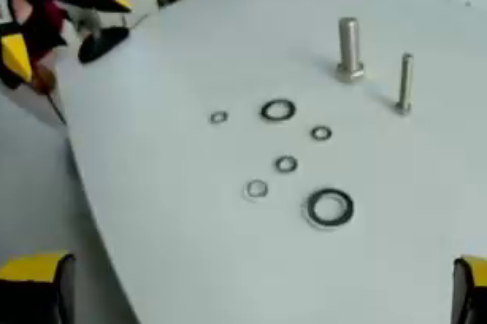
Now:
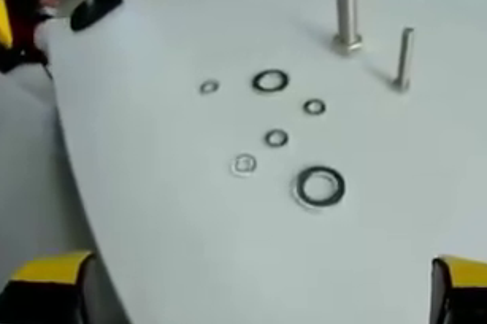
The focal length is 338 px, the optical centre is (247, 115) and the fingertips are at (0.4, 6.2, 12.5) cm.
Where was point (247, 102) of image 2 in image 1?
[256, 130]
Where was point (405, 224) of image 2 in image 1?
[412, 240]
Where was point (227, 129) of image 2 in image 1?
[237, 157]
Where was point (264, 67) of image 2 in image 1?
[270, 97]
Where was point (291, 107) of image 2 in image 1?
[298, 134]
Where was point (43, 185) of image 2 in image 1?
[57, 213]
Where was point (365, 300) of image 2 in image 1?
[376, 314]
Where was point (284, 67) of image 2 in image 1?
[290, 96]
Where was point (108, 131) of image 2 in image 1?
[121, 160]
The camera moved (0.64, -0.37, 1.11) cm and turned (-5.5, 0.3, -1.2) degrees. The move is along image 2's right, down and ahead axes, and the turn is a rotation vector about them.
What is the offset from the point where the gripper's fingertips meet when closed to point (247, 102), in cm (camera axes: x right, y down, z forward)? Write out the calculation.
Same point in image 1: (256, 130)
Lens distortion: small
Without the rotation = (256, 130) rotated by (5.5, -0.3, 1.2) degrees = (254, 98)
Parallax in x = 254 - 247 = 7 px, too small to triangulate
Estimated depth ~ 29.9 cm
Right of the camera = (x - centre x) * depth / focal length = (247 - 247) * 29.9 / 338 = 0.0 cm
Down from the camera = (y - centre y) * depth / focal length = (102 - 115) * 29.9 / 338 = -1.1 cm
From the fingertips = (right, down, depth) - fingertips = (0.0, -1.1, 29.9) - (0.4, 6.2, 12.5) = (-0.4, -7.3, 17.4) cm
Between the fingers? no
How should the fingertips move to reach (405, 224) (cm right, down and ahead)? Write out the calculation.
Same point in image 1: (412, 240)
Lens distortion: too large to triangulate
Estimated depth ~ 19.0 cm
Right of the camera ~ 10.0 cm
Down from the camera ~ 6.9 cm
From the fingertips = (right, down, depth) - fingertips = (10.0, 6.9, 19.0) - (0.4, 6.2, 12.5) = (9.6, 0.7, 6.5) cm
Between the fingers? no
